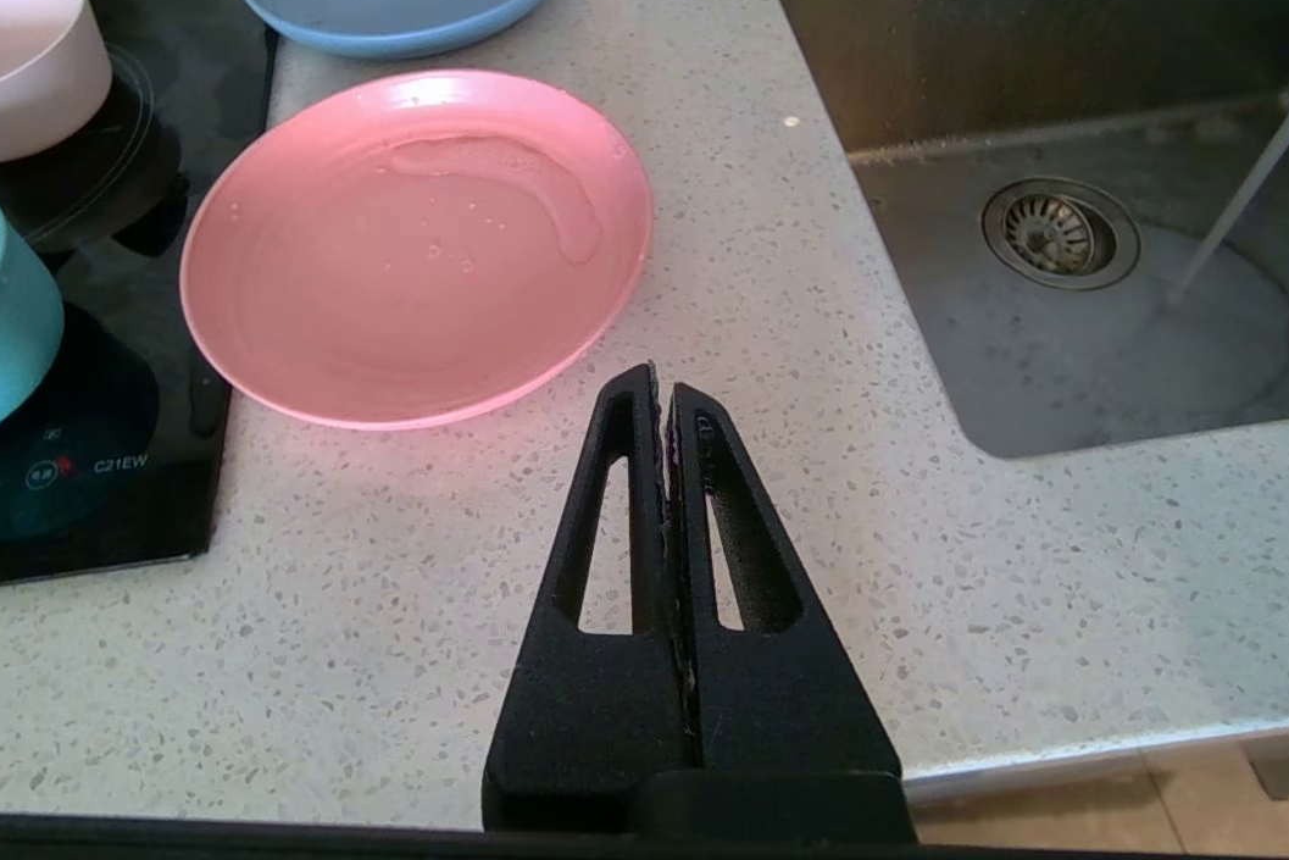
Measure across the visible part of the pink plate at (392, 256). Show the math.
Actual span ≈ 19.8 cm
Edge pixels: (186, 316), (648, 184)
Apparent span = √((648 - 186)² + (316 - 184)²) = 480 px
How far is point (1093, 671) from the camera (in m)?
0.250
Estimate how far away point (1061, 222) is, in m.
0.602
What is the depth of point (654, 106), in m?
0.396
